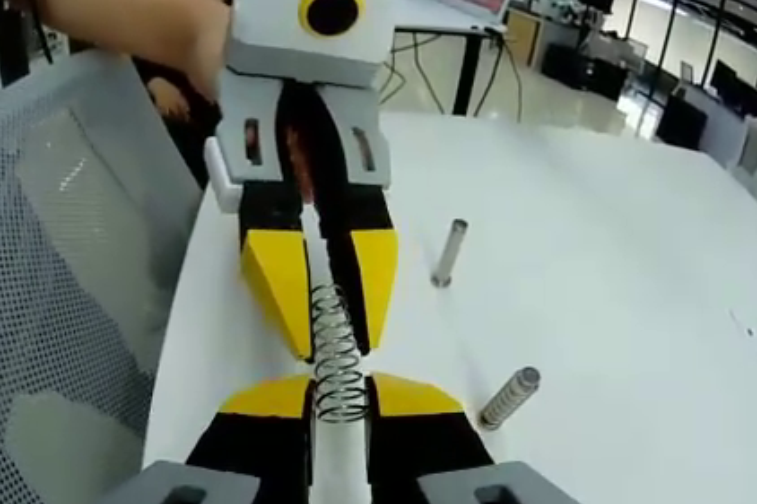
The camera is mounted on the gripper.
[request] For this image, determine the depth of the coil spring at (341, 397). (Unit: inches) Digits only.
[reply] 4.6
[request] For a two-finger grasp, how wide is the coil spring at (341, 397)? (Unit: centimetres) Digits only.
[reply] 1.5
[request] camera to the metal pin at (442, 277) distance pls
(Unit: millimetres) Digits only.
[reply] 282
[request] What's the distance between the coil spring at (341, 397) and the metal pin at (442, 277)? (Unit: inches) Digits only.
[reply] 7.2
